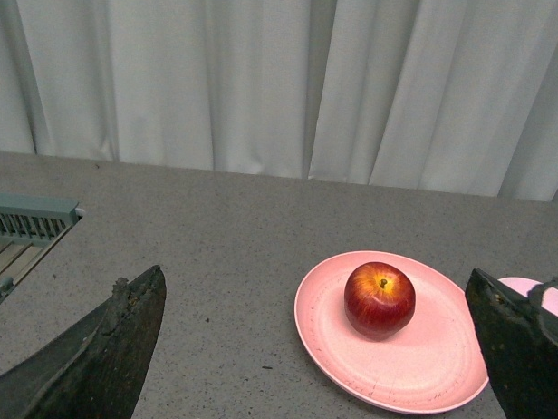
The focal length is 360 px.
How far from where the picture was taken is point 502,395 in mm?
84

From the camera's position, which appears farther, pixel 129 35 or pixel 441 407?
pixel 129 35

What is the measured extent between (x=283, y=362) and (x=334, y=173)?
436 millimetres

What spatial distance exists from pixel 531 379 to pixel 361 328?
0.339m

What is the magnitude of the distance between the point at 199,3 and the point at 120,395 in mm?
657

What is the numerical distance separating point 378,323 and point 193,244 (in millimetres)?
302

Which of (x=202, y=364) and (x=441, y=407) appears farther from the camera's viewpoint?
(x=202, y=364)

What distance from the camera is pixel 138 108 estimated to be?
70.9cm

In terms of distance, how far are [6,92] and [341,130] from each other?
2.184 ft

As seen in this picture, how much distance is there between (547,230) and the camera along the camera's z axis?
651mm

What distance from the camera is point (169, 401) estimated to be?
0.351 metres

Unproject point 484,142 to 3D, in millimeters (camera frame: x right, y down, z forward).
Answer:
(388, -126, 679)

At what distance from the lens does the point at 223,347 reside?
0.405 meters

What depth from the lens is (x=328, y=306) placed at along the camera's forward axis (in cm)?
45.1

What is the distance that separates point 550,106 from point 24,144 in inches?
41.48

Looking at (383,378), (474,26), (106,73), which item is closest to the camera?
(383,378)

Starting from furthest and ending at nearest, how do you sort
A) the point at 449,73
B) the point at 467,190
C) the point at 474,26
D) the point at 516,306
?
the point at 467,190 > the point at 449,73 > the point at 474,26 > the point at 516,306

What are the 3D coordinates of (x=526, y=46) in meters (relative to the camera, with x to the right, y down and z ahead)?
(0.405, -0.266, 0.587)

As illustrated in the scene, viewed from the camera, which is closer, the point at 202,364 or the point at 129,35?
the point at 202,364

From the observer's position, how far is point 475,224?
0.652 m

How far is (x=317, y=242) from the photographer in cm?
57.8

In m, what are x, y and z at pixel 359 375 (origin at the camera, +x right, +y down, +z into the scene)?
(0.085, 0.175, 0.379)

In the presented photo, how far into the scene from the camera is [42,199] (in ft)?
2.088
